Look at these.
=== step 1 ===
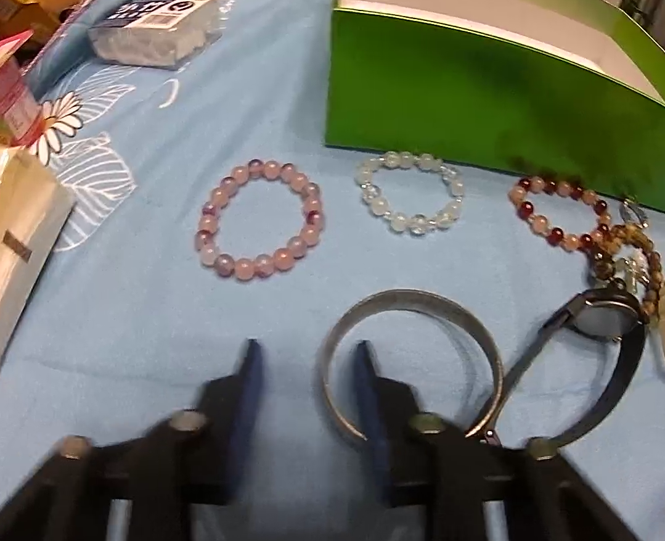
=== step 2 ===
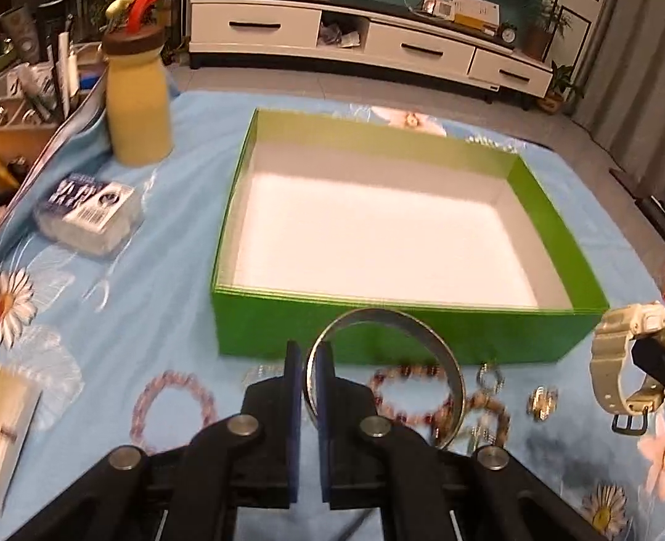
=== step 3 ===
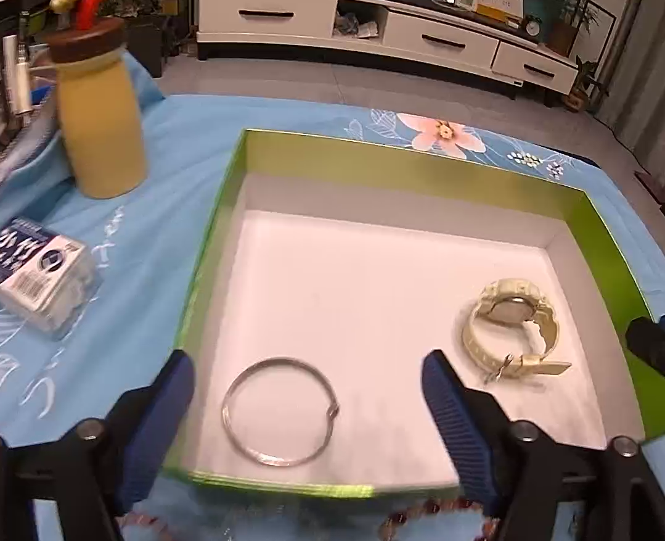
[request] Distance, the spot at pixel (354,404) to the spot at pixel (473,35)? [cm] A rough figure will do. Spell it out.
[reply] one hundred eighty-eight centimetres
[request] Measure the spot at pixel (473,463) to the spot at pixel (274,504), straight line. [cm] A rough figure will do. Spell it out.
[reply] thirteen centimetres
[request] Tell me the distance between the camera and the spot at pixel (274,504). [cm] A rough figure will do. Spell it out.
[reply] sixteen centimetres
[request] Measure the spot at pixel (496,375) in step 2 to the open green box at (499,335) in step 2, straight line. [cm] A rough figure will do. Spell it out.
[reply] five centimetres
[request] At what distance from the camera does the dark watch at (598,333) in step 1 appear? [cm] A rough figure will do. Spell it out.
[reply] thirteen centimetres
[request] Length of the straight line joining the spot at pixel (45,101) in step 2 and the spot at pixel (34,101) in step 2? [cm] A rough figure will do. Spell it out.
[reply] four centimetres
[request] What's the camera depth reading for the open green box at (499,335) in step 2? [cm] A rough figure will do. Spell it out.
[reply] twenty-three centimetres
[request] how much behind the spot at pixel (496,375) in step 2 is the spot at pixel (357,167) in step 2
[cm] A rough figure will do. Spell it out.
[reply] ten centimetres
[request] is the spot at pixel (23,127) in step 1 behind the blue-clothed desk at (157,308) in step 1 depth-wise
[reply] yes
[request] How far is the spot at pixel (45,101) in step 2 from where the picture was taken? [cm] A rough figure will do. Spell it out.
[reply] twenty-eight centimetres
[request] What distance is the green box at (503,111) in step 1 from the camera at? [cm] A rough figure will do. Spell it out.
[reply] fifteen centimetres
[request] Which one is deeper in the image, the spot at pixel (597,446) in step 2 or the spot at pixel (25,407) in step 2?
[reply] the spot at pixel (597,446) in step 2
